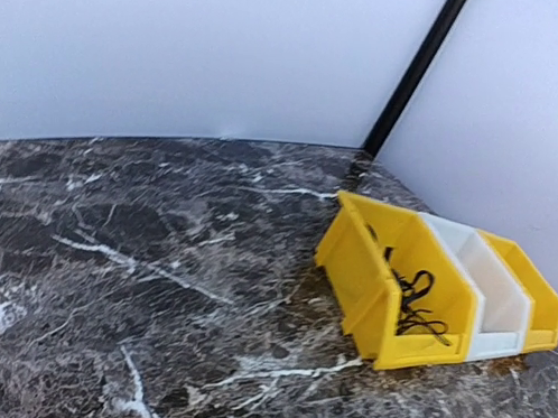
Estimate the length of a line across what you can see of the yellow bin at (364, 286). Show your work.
Real size ~ 18.0 cm
Opposite edges: (338, 213), (445, 362)
Size in pixels = sqrt((445 - 338)**2 + (362 - 213)**2) = 183 px
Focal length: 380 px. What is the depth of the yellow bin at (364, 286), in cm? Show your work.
Distance from the camera = focal length * real size / size in pixels = 380 * 18.0 / 183 = 37.4 cm
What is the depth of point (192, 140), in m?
0.52
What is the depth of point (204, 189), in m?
0.43
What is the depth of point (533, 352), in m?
0.47
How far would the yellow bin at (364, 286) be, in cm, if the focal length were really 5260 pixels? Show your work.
Distance from the camera = focal length * real size / size in pixels = 5260 * 18.0 / 183 = 517.4 cm
